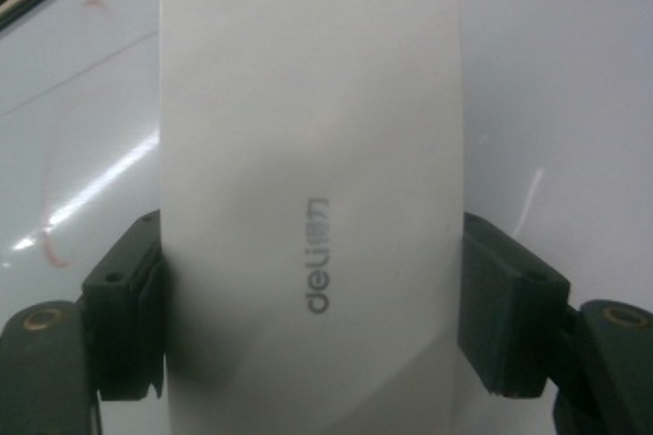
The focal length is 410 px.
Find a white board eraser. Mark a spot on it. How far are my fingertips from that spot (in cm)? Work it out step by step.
Where the fingertips would meet: pixel (302, 236), depth ≈ 11.4 cm
White board eraser: pixel (311, 172), depth ≈ 8.3 cm
Forward = object depth - fingertip depth = 8.3 - 11.4 = -3.1 cm
Right of the fingertips ≈ -0.1 cm
Down from the fingertips ≈ -1.5 cm
Distance = sqrt(forward^2 + right^2 + down^2) = sqrt((-3.1)^2 + (-0.1)^2 + (-1.5)^2) = 3.4 cm
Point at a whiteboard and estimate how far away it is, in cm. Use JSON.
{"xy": [10, 144], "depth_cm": 10.3}
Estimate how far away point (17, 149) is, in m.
0.103
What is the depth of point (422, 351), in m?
0.086
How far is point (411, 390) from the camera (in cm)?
8.6
